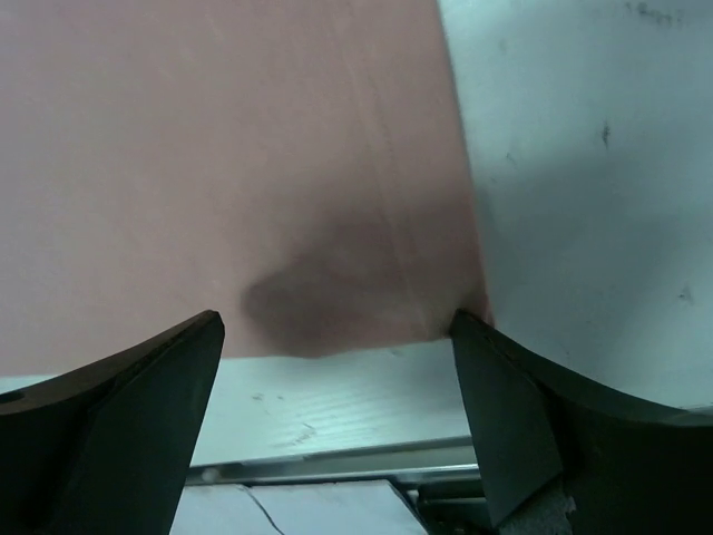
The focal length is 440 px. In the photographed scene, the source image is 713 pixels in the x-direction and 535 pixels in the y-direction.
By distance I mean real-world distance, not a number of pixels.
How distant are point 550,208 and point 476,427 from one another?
6.5 centimetres

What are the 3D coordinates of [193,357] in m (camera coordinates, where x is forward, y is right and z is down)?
(0.122, -0.046, 0.023)

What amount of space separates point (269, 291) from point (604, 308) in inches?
4.36

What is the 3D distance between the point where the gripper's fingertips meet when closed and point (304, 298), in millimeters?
16

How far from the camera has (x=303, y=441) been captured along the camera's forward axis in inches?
8.24

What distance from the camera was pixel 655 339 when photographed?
0.13m

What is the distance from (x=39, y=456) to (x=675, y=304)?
15.3 centimetres

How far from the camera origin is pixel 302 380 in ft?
0.60

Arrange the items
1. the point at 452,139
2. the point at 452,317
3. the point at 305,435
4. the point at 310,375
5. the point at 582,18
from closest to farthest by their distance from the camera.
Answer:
the point at 582,18
the point at 452,139
the point at 452,317
the point at 310,375
the point at 305,435

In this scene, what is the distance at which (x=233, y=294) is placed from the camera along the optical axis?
164 mm

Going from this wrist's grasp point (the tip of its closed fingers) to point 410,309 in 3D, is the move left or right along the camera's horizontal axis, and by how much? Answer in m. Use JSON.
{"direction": "right", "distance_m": 0.025}

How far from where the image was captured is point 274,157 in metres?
0.13

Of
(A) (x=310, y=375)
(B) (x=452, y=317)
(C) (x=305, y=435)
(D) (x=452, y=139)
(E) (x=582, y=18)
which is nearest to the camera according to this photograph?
(E) (x=582, y=18)

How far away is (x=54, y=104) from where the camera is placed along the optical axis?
0.14 meters

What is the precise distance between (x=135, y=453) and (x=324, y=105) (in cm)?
9.5

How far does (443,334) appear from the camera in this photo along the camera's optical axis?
15.2 cm

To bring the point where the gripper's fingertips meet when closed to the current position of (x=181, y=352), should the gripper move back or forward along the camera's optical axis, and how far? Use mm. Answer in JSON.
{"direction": "back", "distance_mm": 36}

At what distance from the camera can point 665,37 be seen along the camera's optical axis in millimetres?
92

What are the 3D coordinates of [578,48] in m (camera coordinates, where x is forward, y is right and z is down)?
(0.097, 0.050, -0.050)

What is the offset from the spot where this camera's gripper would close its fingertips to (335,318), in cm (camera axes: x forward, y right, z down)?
(1.0, -0.1, -0.1)

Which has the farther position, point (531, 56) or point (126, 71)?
point (126, 71)

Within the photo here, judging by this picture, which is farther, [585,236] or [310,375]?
[310,375]

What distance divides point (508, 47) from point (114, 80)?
110 millimetres

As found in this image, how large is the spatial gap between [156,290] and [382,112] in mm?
116

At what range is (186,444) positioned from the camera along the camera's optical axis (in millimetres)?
118

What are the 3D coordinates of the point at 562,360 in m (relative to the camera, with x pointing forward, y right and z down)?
(0.145, 0.069, 0.029)

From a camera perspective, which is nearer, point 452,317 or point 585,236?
point 585,236
